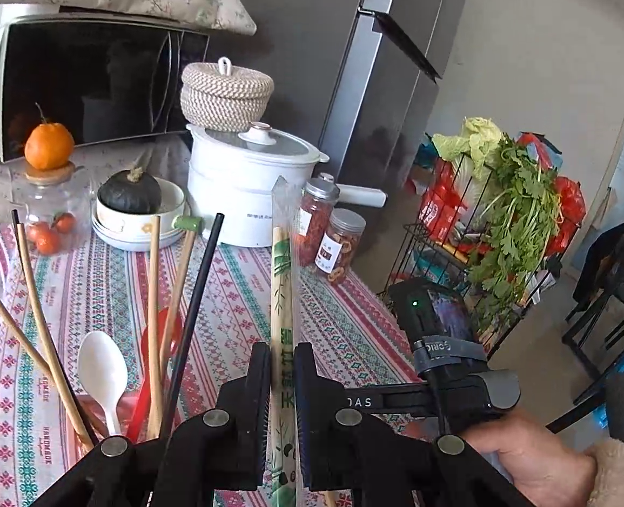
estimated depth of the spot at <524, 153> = 428mm.
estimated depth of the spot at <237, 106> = 523mm.
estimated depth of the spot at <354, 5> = 621mm.
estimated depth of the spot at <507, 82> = 2470mm.
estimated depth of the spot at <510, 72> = 2410mm.
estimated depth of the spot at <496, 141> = 467mm.
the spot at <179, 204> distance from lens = 526mm.
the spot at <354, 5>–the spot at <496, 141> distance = 471mm.
